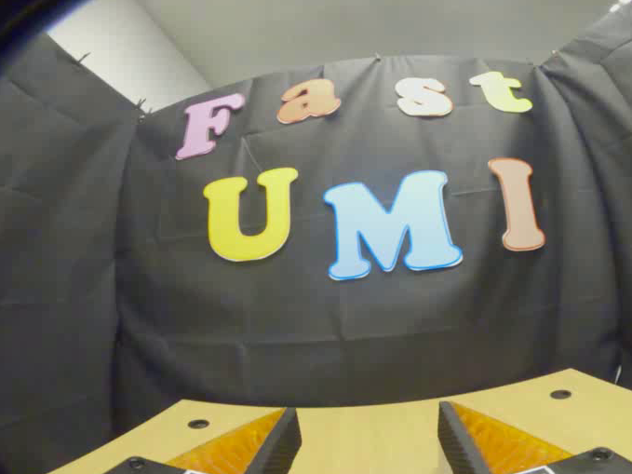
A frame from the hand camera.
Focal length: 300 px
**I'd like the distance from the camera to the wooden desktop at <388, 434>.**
Approximately 0.470 m.

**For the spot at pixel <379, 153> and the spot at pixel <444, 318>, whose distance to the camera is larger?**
The spot at pixel <379, 153>.

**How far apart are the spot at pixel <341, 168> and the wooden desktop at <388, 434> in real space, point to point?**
Approximately 0.883 m.

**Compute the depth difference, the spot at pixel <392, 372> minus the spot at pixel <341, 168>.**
Approximately -0.185 m.

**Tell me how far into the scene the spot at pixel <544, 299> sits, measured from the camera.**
Approximately 0.722 m.

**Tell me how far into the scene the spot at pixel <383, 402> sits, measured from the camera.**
Approximately 0.771 m.

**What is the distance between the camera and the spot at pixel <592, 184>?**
Approximately 0.712 m.

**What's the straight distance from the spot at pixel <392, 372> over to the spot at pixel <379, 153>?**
Approximately 0.815 m.

